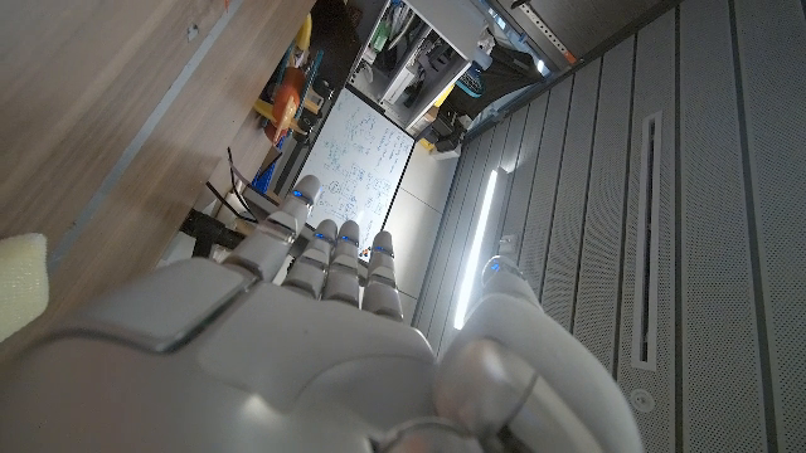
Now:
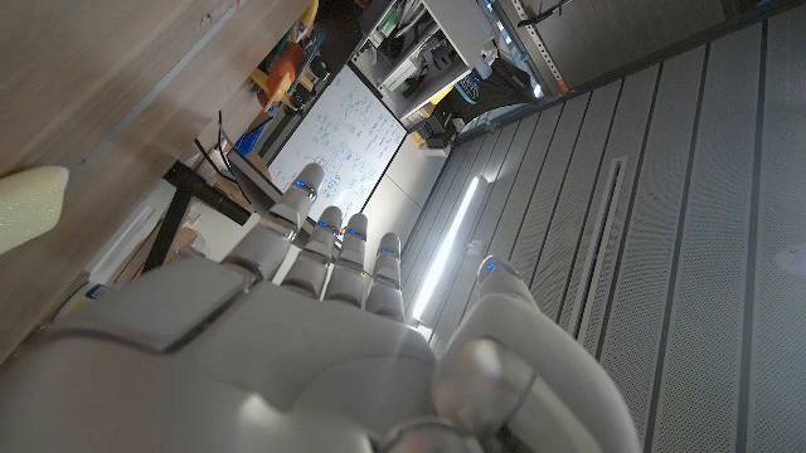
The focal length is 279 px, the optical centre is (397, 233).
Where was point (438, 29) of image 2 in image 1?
[431, 30]
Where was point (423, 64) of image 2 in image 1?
[420, 70]
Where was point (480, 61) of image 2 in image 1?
[478, 52]
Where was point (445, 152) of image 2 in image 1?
[456, 153]
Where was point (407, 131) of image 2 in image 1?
[414, 139]
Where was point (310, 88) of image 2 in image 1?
[316, 111]
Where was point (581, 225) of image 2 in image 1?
[622, 197]
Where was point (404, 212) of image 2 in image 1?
[425, 220]
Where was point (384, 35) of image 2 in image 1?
[377, 50]
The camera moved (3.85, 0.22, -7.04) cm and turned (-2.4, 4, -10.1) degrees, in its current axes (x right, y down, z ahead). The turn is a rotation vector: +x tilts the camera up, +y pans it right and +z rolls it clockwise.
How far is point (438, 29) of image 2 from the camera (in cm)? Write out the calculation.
Match in image 1: (431, 30)
Lens distortion: small, but non-square pixels can throw off triangulation
Depth ~ 197.5 cm
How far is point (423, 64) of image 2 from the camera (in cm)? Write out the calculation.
Match in image 1: (420, 70)
Lens distortion: small, but non-square pixels can throw off triangulation
Depth ~ 227.1 cm
